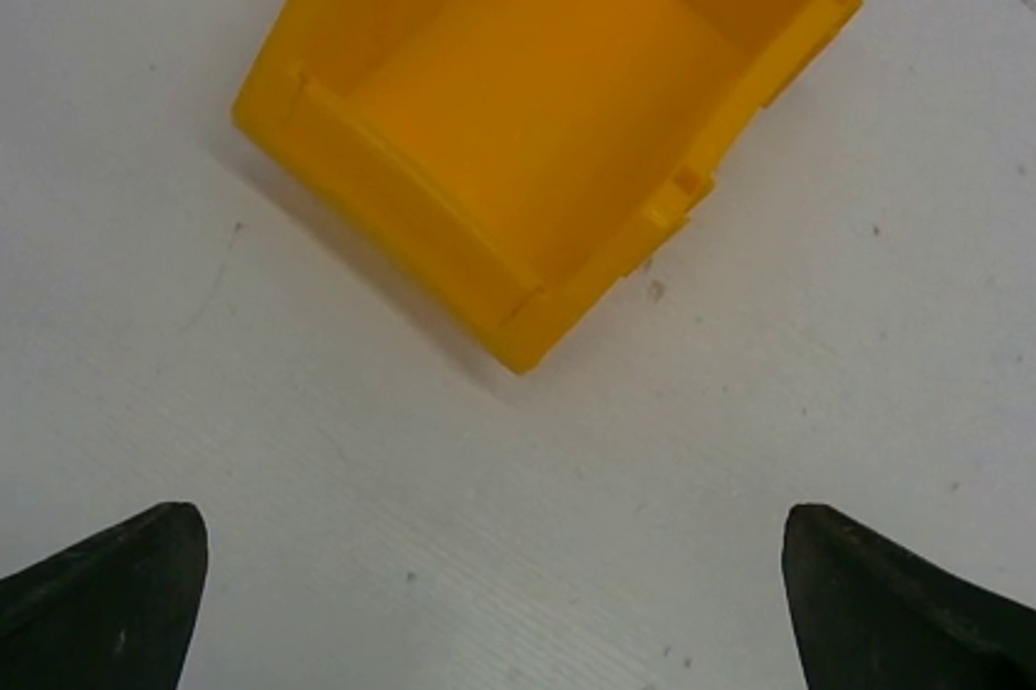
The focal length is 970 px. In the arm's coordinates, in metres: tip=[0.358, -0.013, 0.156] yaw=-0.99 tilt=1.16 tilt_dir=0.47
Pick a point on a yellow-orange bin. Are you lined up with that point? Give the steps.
Yellow-orange bin: pixel (525, 48)
Spot straight below the gripper: (379, 643)
Offset right in the image ≈ 0.041 m
Offset up in the image ≈ 0.210 m
Image right, in the arm's axes = (cos(yaw), sin(yaw)) = (cos(-0.99), sin(-0.99)) = (0.549, -0.836)
Image up, in the arm's axes = (-sin(yaw), cos(yaw)) = (0.836, 0.549)
Move = offset right × image right + offset up × image up = 0.041 × (0.549, -0.836) + 0.210 × (0.836, 0.549) = (0.198, 0.081) m
Goal = tip + move = (0.358, -0.013) + (0.198, 0.081) = (0.556, 0.068) m
Distance to move = √(0.198² + 0.081²) = 0.214 m
Lined up (within 0.02 m)? 0.214 ≥ 0.02, so no
